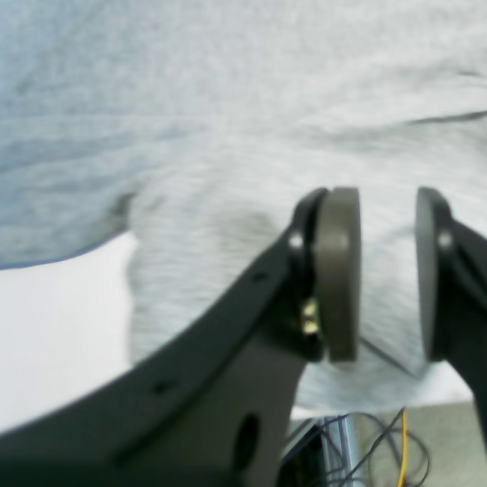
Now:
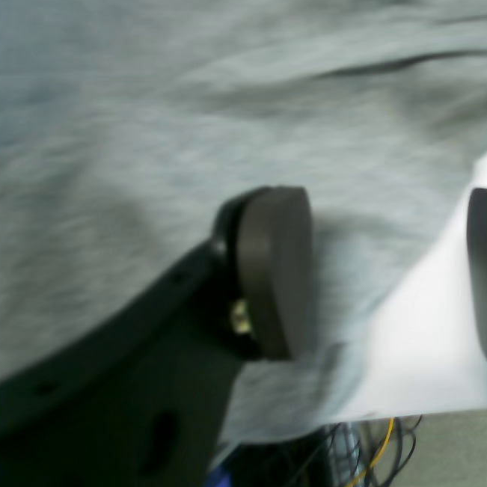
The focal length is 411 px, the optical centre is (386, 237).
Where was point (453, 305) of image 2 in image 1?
out of view
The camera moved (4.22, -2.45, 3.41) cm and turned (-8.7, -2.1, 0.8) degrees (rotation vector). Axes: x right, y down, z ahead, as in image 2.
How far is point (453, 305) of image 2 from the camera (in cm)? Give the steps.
Same point in image 1: out of view, so can't triangulate
Depth by eye ≈ 15.7 cm
